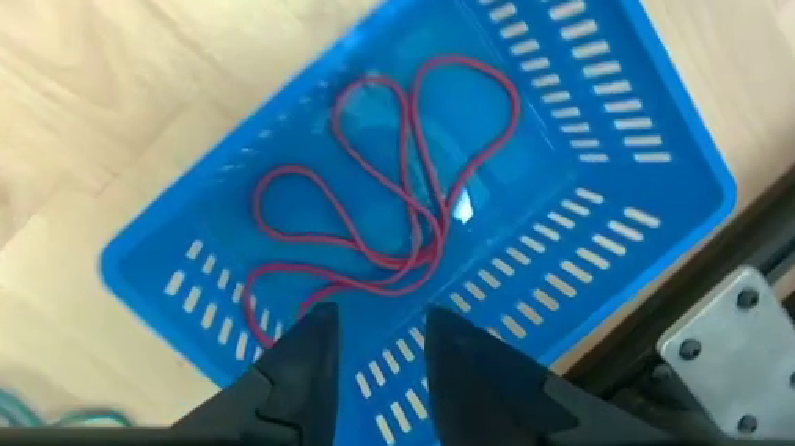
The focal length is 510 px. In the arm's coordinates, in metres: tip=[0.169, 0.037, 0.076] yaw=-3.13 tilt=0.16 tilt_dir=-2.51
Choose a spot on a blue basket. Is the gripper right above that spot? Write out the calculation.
Blue basket: at (619, 184)
Where the gripper would land: (339, 223)
Offset right in the image ~ 0.098 m
Offset up in the image ~ 0.016 m
Image right, in the arm's axes = (cos(yaw), sin(yaw)) = (cos(-3.13), sin(-3.13)) = (-1.000, -0.012)
Image up, in the arm's axes = (-sin(yaw), cos(yaw)) = (0.012, -1.000)
Move = offset right * image right + offset up * image up = 0.098 * (-1.000, -0.012) + 0.016 * (0.012, -1.000) = (-0.098, -0.017) m
Goal = tip + move = (0.169, 0.037) + (-0.098, -0.017) = (0.071, 0.020) m
Distance to move = sqrt((-0.098)**2 + (-0.017)**2) = 0.099 m
Lined up (within 0.02 m)? 0.099 >= 0.02, so no
